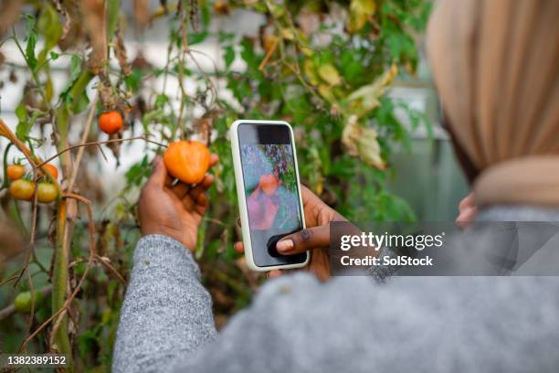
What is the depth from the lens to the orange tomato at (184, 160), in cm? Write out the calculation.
Opposite edges: (163, 162), (211, 162)
True span across the line of sight: about 7.2 cm
Span in the image = 211 - 163 = 48 px
Focal length: about 610 px
Depth = focal length * true span / span in the image = 610 * 7.2 / 48 = 91.5 cm
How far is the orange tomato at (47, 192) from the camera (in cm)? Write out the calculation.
Opposite edges: (36, 192), (59, 192)
True span across the line of sight: about 3.2 cm
Span in the image = 59 - 36 = 23 px
Depth = focal length * true span / span in the image = 610 * 3.2 / 23 = 84.9 cm
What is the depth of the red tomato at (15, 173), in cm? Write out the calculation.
Opposite edges: (6, 172), (25, 172)
True span across the line of sight: about 2.9 cm
Span in the image = 25 - 6 = 19 px
Depth = focal length * true span / span in the image = 610 * 2.9 / 19 = 93.1 cm
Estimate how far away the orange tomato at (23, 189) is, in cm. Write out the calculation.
Opposite edges: (8, 189), (34, 189)
True span across the line of sight: about 3.8 cm
Span in the image = 34 - 8 = 26 px
Depth = focal length * true span / span in the image = 610 * 3.8 / 26 = 89.2 cm
